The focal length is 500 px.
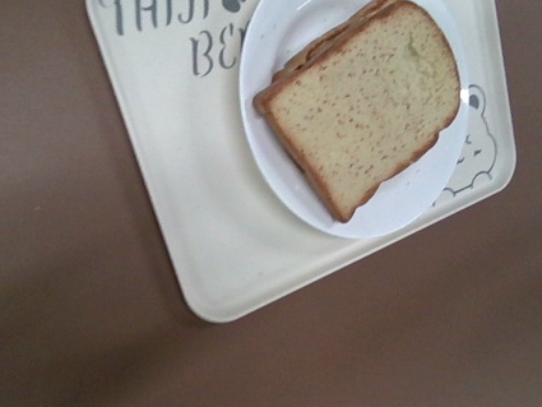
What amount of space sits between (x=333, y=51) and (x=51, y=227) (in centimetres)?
22.4

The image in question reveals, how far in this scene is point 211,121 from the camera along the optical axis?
37.3 centimetres

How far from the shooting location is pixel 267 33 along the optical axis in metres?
0.361

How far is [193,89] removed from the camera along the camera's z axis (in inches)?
14.38

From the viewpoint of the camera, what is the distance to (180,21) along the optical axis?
0.359 meters

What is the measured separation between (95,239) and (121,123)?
8.2cm

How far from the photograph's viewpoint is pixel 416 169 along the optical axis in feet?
1.439

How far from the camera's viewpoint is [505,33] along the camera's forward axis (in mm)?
523

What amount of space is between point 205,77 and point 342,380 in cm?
28.7

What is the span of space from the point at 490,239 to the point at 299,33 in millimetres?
303

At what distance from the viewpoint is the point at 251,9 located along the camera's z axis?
38.5 cm

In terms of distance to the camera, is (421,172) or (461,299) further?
(461,299)

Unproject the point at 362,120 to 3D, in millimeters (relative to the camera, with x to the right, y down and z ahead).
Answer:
(66, -59, 364)

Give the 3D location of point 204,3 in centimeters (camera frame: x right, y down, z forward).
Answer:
(-4.8, -14.4, 36.7)

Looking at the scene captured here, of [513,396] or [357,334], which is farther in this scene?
[513,396]

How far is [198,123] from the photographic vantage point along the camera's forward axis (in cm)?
36.8

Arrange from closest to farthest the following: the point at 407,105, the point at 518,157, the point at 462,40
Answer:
the point at 407,105
the point at 462,40
the point at 518,157

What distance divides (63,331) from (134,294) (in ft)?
0.176

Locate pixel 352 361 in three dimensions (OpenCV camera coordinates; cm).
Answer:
(7.5, 14.5, 44.6)

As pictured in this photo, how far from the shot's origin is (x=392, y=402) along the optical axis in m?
0.471

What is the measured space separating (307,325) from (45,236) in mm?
224

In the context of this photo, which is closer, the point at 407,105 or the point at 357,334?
the point at 407,105

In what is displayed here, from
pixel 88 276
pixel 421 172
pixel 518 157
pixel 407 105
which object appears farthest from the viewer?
pixel 518 157
